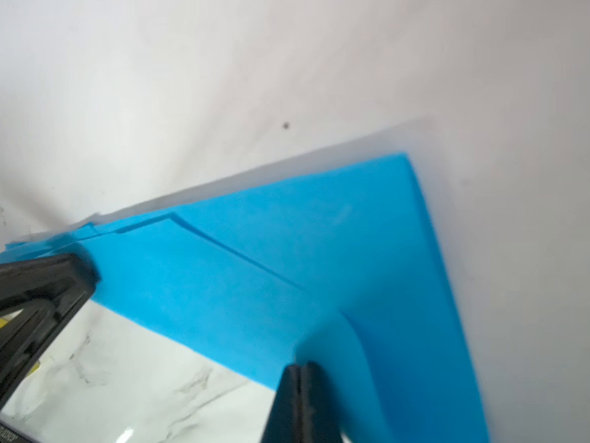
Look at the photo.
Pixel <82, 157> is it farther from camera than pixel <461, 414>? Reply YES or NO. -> YES.
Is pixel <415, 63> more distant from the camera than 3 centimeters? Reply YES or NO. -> YES.
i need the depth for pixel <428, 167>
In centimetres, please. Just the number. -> 5.9
